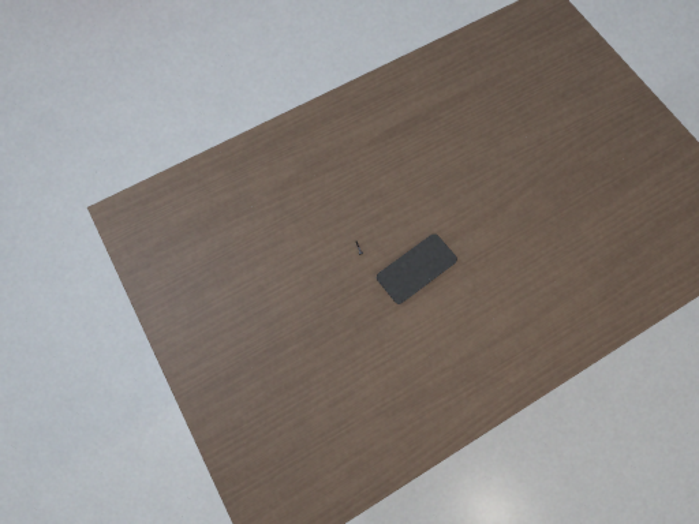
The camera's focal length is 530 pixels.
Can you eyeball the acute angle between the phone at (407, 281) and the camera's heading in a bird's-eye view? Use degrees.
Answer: 52
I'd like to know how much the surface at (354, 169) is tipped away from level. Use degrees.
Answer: 0
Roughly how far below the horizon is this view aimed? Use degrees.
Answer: 71
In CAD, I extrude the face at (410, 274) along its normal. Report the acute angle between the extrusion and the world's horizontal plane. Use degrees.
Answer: 90
